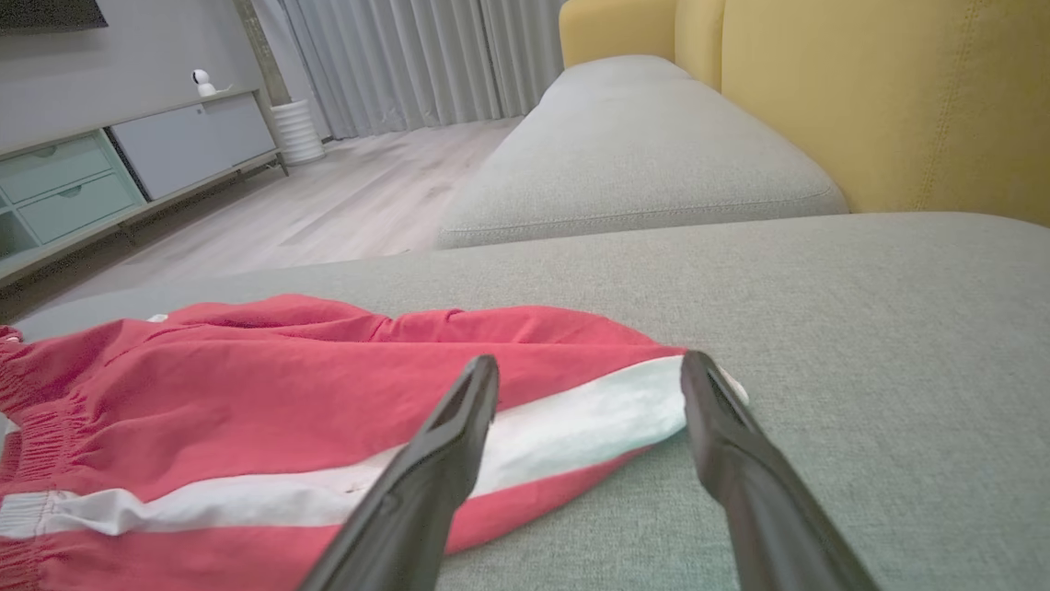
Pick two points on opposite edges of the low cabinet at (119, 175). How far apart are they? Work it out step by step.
Physical span ≈ 36.7 cm
Edges: (99, 126), (138, 218)
Span in the image = sqrt((138 - 99)^2 + (218 - 126)^2) = 100 px
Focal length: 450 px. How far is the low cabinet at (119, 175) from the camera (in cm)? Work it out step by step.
Depth = focal length * physical span / span in the image = 450 * 36.7 / 100 = 165.2 cm
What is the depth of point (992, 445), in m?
0.176
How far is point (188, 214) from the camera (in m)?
2.255
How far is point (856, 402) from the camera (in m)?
0.201
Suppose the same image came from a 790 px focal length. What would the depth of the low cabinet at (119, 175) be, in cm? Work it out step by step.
Depth = focal length * physical span / span in the image = 790 * 36.7 / 100 = 289.9 cm
